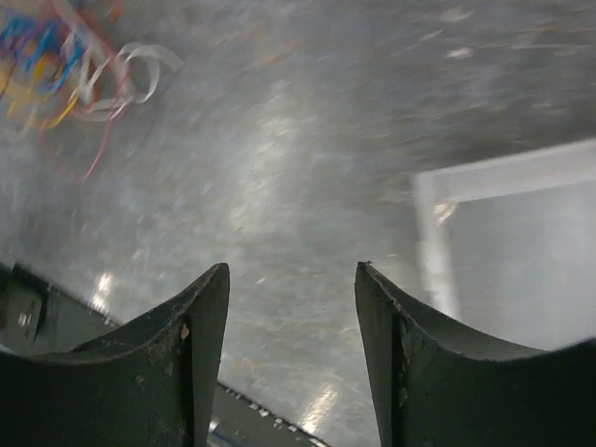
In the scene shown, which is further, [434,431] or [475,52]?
[475,52]

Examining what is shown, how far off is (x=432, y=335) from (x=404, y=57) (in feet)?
0.780

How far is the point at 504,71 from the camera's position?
25.3 centimetres

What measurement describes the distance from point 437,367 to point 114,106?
0.348m

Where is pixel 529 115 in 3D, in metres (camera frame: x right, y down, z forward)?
(0.157, -0.073, 0.255)

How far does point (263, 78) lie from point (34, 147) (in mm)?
243

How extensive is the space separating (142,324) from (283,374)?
11.48 inches

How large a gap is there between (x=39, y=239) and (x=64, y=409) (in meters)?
0.417

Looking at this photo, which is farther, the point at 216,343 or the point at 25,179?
the point at 25,179

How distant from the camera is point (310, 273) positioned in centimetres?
32.3

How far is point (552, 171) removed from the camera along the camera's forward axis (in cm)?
22.3

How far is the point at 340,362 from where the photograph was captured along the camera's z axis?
336mm

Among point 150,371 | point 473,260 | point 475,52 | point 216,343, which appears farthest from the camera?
point 473,260

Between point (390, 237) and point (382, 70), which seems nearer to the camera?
point (382, 70)

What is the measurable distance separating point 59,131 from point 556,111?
41.0 centimetres

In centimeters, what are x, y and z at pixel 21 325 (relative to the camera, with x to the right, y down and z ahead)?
(-30.8, 11.4, 41.4)

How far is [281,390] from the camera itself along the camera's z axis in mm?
360

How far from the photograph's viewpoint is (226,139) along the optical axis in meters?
0.313

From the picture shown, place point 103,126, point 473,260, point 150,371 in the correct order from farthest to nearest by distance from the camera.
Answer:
point 103,126
point 473,260
point 150,371

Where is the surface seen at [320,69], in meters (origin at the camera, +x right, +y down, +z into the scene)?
(0.017, -0.114, 0.282)

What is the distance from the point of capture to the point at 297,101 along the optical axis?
0.956 ft

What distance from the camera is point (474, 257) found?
284mm

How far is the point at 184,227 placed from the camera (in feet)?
1.124
